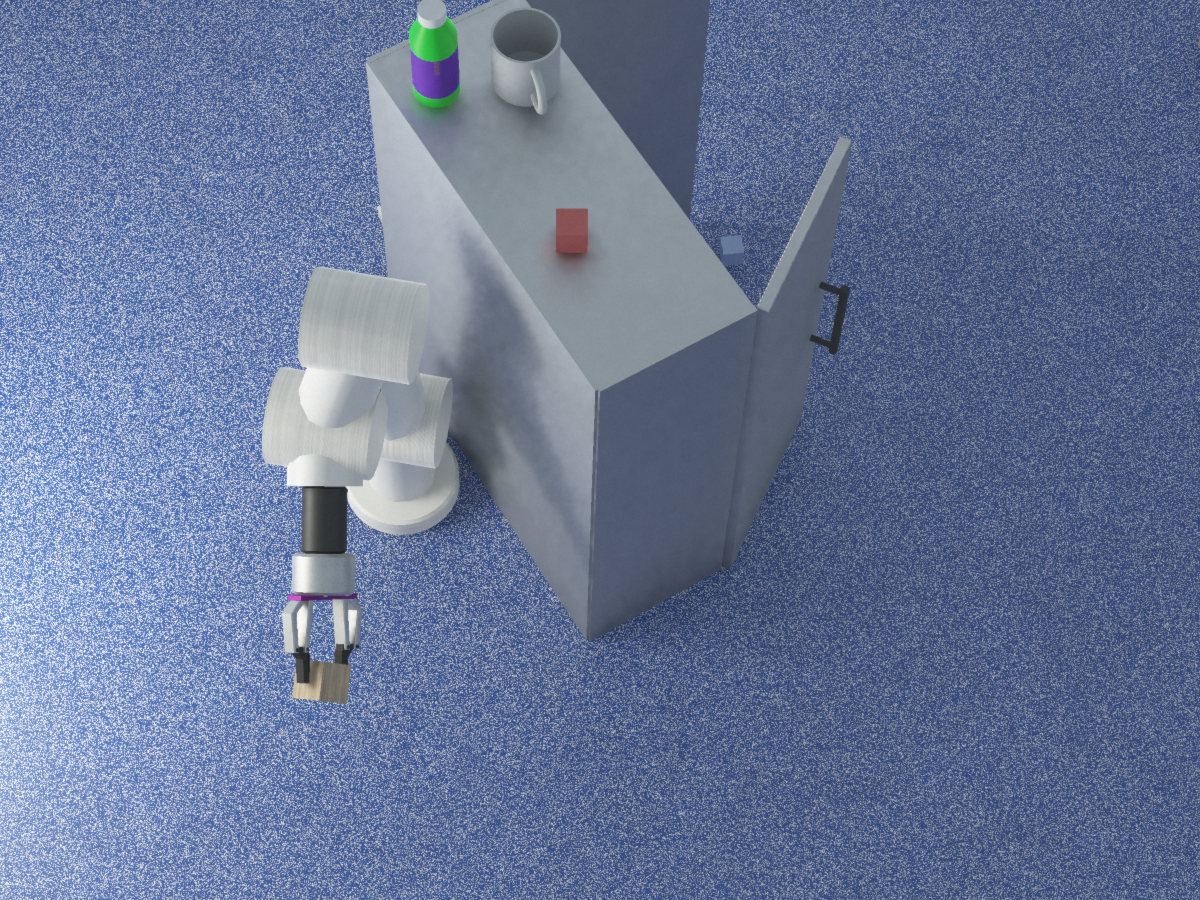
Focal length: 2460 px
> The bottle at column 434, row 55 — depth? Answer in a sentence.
The bottle at column 434, row 55 is at a depth of 8 feet.
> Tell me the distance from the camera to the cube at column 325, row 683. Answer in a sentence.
The z-distance from the camera to the cube at column 325, row 683 is 9 feet.
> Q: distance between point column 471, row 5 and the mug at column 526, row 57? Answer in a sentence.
Measured in 3D, the distance from point column 471, row 5 to the mug at column 526, row 57 is 3 feet.
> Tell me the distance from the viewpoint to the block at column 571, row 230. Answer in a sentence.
From the lens, the block at column 571, row 230 is about 8 feet away.
